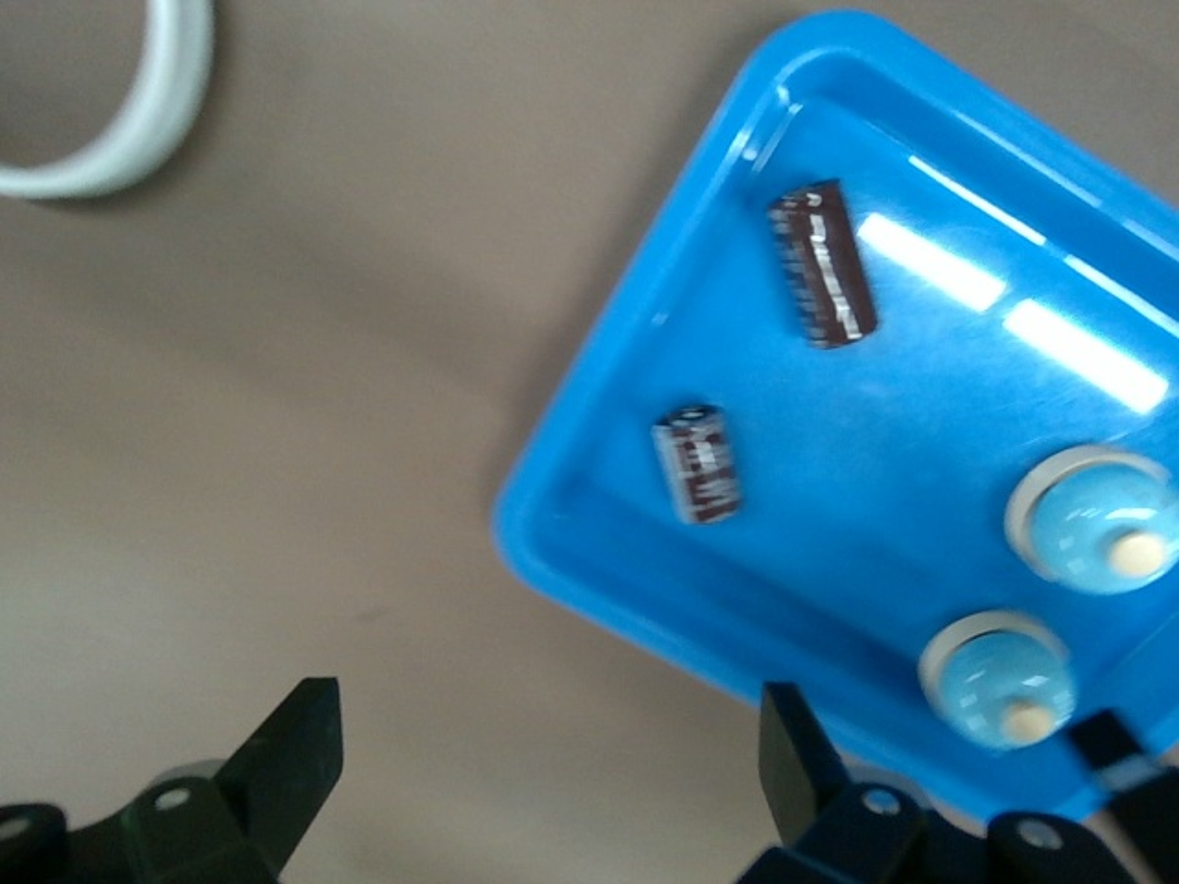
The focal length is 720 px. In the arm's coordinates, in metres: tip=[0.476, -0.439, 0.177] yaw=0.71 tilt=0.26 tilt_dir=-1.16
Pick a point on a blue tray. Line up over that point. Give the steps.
Blue tray: pixel (608, 461)
Where the gripper would land: (602, 454)
Error right in the image ≈ 0.003 m
Error up in the image ≈ -0.004 m
Image right, in the arm's axes = (cos(yaw), sin(yaw)) = (cos(0.71), sin(0.71)) = (0.758, 0.652)
Image up, in the arm's axes = (-sin(yaw), cos(yaw)) = (-0.652, 0.758)
Move = error right × image right + error up × image up = 0.003 × (0.758, 0.652) + (-0.004) × (-0.652, 0.758) = (0.005, -0.001) m
Goal = tip + move = (0.476, -0.439) + (0.005, -0.001) = (0.481, -0.440) m
Distance to move = √(0.005² + (-0.001)²) = 0.005 m
Lined up to begin with (within 0.02 m)? 0.005 < 0.02, so yes
